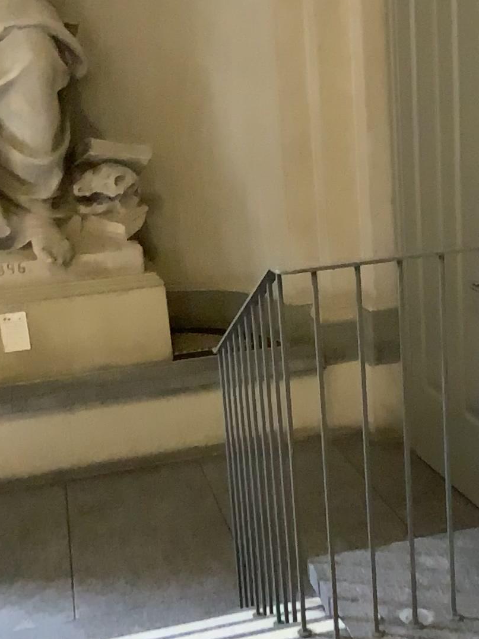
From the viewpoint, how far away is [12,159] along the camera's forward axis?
15.7ft

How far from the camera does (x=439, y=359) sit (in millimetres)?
4364

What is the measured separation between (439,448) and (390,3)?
2.11 metres

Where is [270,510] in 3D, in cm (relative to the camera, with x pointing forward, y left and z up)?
(253, -8, -51)

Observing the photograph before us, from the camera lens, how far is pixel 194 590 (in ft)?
12.1

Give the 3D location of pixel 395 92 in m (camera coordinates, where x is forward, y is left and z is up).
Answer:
(4.48, -0.74, 1.08)

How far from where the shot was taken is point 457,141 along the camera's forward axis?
3938 millimetres

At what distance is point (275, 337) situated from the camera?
2420 millimetres

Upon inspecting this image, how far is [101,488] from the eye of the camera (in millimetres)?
4807

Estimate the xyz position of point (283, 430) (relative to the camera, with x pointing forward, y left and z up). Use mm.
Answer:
(2411, -113, -283)

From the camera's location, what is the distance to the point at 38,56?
4.70m

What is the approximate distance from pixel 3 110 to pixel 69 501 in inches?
75.9

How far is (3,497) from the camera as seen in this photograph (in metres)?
4.82

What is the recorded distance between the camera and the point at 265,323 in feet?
8.23
